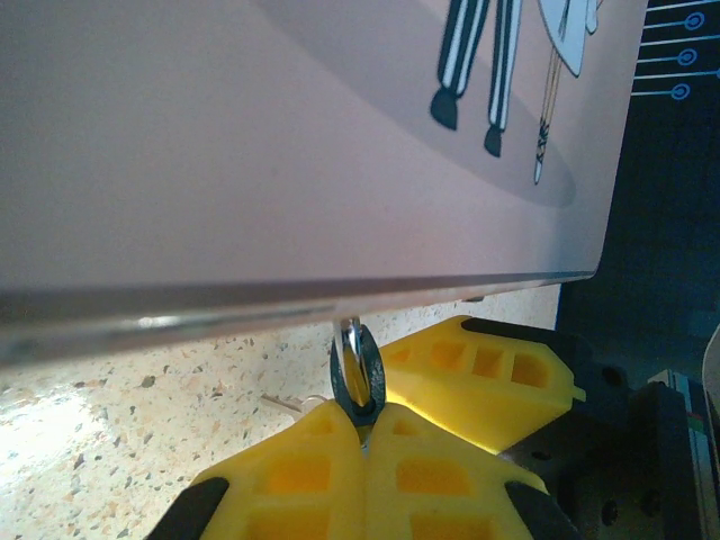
In camera coordinates, the spot at (673, 42) has a depth of 501 millimeters.
In camera coordinates, the spot at (263, 401) has a depth of 152 millimeters.
In camera coordinates, the spot at (655, 233) has a depth of 548 millimeters.
In camera coordinates, the spot at (440, 317) has a depth of 265 millimeters.
In camera coordinates, the spot at (644, 437) has a depth of 115 millimeters.
